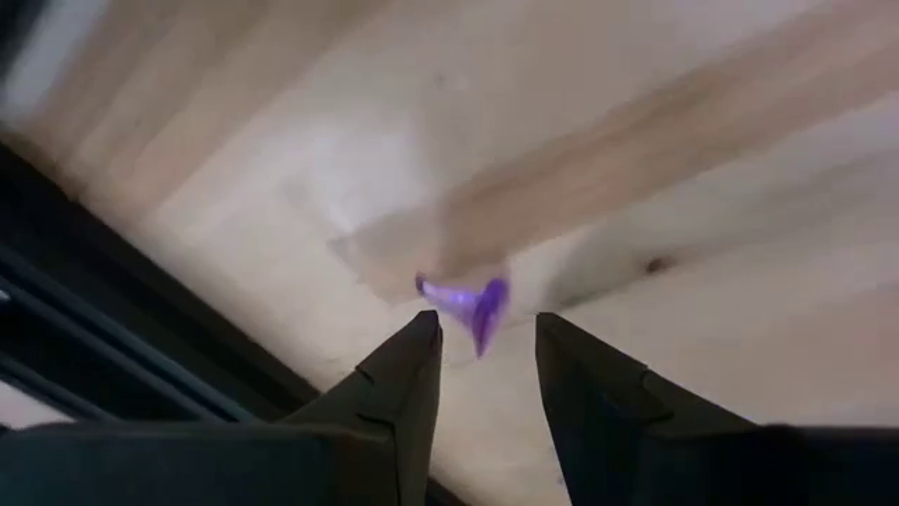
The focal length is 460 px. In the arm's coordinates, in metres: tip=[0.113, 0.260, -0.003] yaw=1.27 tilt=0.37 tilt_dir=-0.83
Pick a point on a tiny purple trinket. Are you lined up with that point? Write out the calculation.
Tiny purple trinket: at (471, 304)
Spot straight below the gripper: (497, 317)
Offset right in the image ≈ -0.006 m
Offset up in the image ≈ 0.003 m
Image right, in the arm's axes = (cos(yaw), sin(yaw)) = (cos(1.27), sin(1.27)) = (0.296, 0.955)
Image up, in the arm's axes = (-sin(yaw), cos(yaw)) = (-0.955, 0.296)
Move = offset right × image right + offset up × image up = -0.006 × (0.296, 0.955) + 0.003 × (-0.955, 0.296) = (-0.005, -0.005) m
New position = tip + move = (0.113, 0.260) + (-0.005, -0.005) = (0.108, 0.255) m
Length of the move = √((-0.005)² + (-0.005)²) = 0.007 m
Lined up (within 0.02 m)? 0.007 < 0.02, so yes
